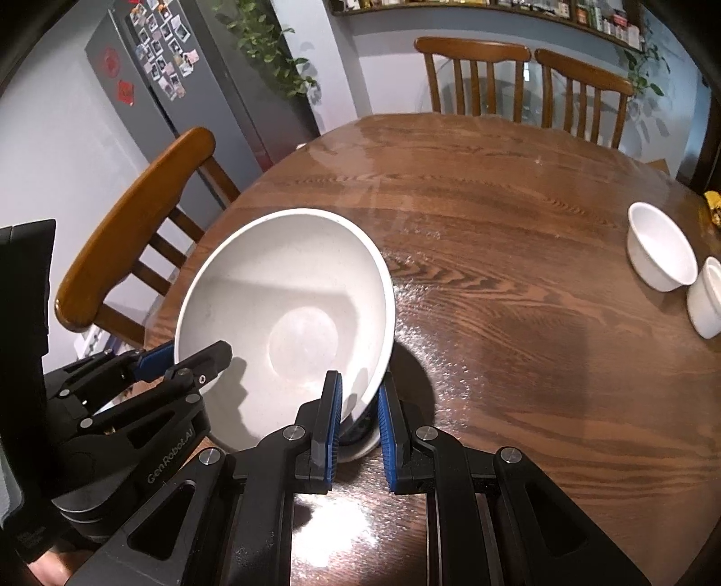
(1) Identify the one closer to the camera: the surface at (460, 301) or the surface at (277, 130). Return JSON.
Solution: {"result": "surface at (460, 301)"}
(2) Tell me how far it is between the surface at (157, 189) and the surface at (523, 359). Give it in centimetres. Return JSON.
Solution: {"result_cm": 57.9}
(3) Depth of the surface at (590, 253) from the viewer, in centimetres? Return JSON.
Solution: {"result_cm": 22.0}
(4) How far back from the lens is the surface at (337, 388), in centimetres? Return JSON.
Solution: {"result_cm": 10.9}
